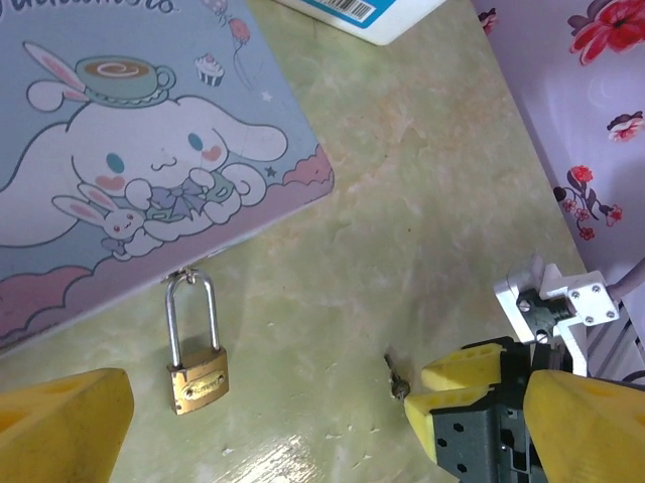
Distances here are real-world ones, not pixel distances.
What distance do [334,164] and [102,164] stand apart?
0.20 meters

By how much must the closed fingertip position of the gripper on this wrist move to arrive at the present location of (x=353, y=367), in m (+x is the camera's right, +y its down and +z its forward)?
(0.021, 0.060, 0.184)

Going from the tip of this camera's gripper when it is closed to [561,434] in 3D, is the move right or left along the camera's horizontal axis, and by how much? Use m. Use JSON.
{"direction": "right", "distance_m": 0.048}

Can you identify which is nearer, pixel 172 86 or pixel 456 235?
pixel 172 86

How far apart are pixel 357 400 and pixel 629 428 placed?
22.4 cm

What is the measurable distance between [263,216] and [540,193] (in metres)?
0.49

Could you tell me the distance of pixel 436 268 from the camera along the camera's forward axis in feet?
1.20

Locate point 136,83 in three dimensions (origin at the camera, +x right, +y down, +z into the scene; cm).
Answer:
(-7.7, -6.5, 16.2)

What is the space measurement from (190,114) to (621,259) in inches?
26.45

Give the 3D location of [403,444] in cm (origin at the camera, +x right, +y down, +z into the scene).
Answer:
(5.9, 14.8, 28.6)

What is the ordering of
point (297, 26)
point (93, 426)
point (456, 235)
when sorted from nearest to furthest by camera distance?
point (93, 426) < point (297, 26) < point (456, 235)

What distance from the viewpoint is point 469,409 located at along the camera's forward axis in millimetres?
223

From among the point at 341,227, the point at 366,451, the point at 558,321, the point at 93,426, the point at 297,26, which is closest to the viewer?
the point at 93,426

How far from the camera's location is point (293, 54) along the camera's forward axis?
0.33 meters

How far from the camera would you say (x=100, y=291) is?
0.13 meters

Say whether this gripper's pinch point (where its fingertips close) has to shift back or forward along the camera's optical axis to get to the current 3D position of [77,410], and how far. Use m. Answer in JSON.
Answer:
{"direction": "back", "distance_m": 0.019}

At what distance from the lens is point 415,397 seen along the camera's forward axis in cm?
26.2

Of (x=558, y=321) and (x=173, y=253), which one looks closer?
(x=173, y=253)

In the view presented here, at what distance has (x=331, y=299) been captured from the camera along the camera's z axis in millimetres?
284

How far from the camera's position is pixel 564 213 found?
63.6cm

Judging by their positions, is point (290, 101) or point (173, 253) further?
point (290, 101)

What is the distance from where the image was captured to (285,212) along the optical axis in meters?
0.19

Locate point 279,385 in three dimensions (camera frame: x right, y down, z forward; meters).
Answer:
(-0.026, 0.089, 0.243)

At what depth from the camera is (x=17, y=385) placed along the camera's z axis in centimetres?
17.1

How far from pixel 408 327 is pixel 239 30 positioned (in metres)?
0.24

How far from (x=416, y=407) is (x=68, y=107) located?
24.2cm

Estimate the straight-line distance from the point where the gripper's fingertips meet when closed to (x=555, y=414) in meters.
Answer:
0.05
